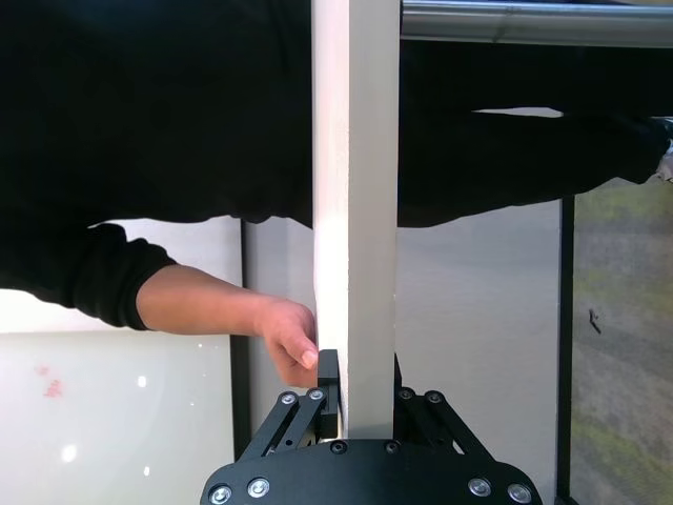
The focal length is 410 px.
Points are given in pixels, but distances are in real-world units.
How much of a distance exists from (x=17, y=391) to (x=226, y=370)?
1.952 feet

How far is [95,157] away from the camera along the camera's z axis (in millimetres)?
491

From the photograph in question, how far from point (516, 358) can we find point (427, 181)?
908 mm

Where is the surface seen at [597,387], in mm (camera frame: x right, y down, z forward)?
(758, 373, 1164)

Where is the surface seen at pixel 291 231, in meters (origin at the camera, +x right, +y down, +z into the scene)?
(-0.116, -0.072, 1.205)

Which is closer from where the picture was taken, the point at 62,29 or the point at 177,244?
the point at 62,29

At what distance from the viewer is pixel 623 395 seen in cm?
107.1

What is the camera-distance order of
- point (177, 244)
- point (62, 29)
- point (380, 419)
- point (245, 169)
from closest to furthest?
point (380, 419), point (62, 29), point (245, 169), point (177, 244)

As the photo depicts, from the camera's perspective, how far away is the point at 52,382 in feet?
3.871

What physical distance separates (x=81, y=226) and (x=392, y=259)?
1.868ft

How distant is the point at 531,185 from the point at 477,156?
11.8 centimetres

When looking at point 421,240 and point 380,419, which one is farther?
point 421,240

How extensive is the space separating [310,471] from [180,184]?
20.08 inches

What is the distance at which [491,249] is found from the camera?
125.9cm

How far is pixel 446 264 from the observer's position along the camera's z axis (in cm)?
124.9

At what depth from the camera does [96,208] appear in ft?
1.797

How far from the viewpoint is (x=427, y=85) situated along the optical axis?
55.6cm

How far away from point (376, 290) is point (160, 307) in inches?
18.03

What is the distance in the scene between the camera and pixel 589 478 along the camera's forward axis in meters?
1.210

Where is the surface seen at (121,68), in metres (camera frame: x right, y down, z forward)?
(-0.227, -0.203, 0.441)

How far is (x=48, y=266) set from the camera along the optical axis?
52.9 centimetres

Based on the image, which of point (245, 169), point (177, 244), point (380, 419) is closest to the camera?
point (380, 419)
